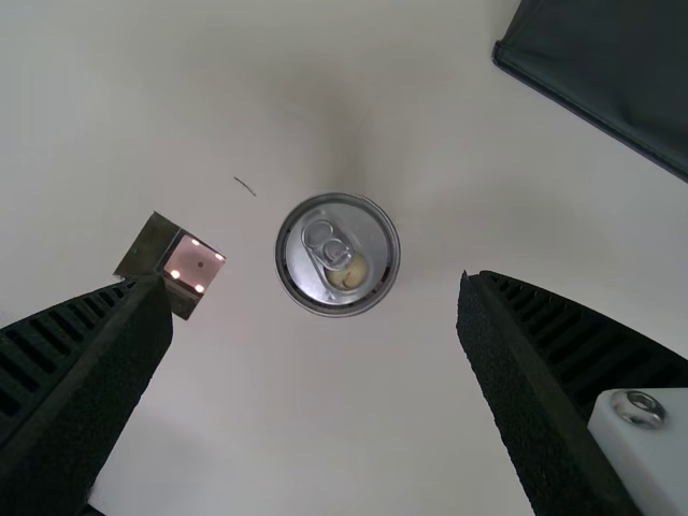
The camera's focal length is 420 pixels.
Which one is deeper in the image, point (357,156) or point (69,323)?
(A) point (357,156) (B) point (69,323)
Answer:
A
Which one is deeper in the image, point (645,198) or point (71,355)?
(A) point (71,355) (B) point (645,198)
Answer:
B
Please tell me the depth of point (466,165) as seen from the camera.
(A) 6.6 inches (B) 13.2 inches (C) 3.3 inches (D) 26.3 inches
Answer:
B
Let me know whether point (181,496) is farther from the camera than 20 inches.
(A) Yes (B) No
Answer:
B
